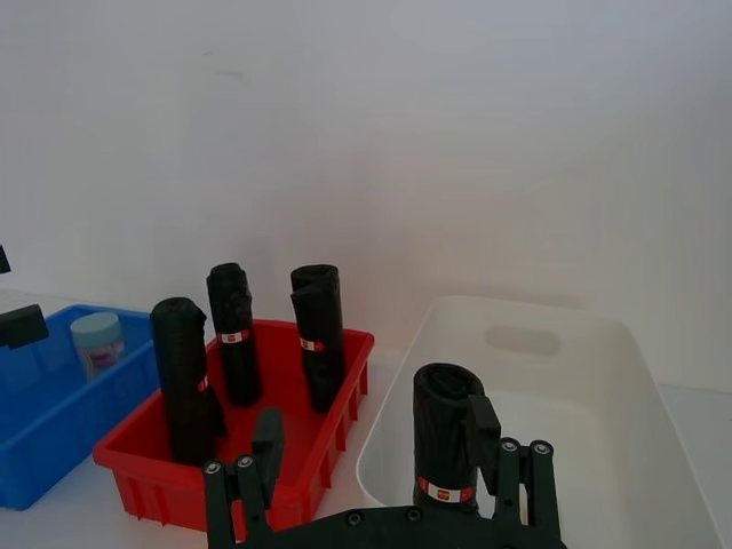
What's the straight distance from the spot at <523, 85> over to the spot at <690, 48>, in cm? Leave out the unit.
=> 14.3
What's the distance between the spot at <204, 384> and the spot at <157, 141>, in cm? Leave out the unit.
=> 37.3
Out of the spot at <270, 114> and the spot at <153, 508>, which is closer in?
=> spot at <153, 508>
Checking: how far is the spot at <690, 48> from my camera right now, in cm? Leave out the unit.
=> 40.4
In this picture, how far from the camera is the spot at <523, 85>, in cm? Leave out the unit.
=> 45.6
Find the depth of the spot at <157, 141>. In cm, please. Leave out the unit.
=> 60.2
I'd like to know which is nearer the camera: the spot at <204, 384> or the spot at <705, 405>.
=> spot at <204, 384>
